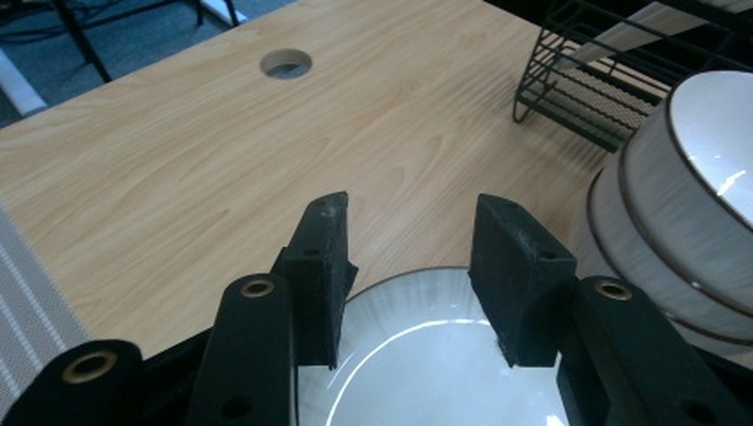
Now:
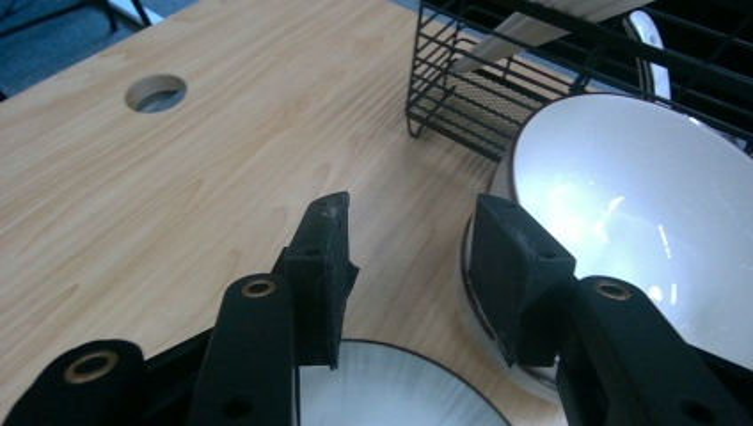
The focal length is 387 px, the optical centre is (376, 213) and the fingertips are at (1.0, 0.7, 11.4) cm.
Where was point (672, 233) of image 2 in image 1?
out of view
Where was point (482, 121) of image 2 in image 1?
[580, 114]
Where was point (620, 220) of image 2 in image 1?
[740, 195]
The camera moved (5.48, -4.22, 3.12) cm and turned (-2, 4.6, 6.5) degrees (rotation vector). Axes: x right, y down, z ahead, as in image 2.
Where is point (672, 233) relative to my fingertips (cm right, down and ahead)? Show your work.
Match in image 1: out of view, so can't triangulate
Estimated depth ~ 17.0 cm
Right of the camera = (x - centre x) * depth / focal length = (672 - 376) * 17.0 / 387 = 13.0 cm
Down from the camera = (y - centre y) * depth / focal length = (233 - 213) * 17.0 / 387 = 0.9 cm
From the fingertips = (right, down, depth) - fingertips = (13.0, 0.9, 17.0) - (1.0, 0.7, 11.4) = (12.0, 0.2, 5.6) cm
Is that point where the fingertips would close? no
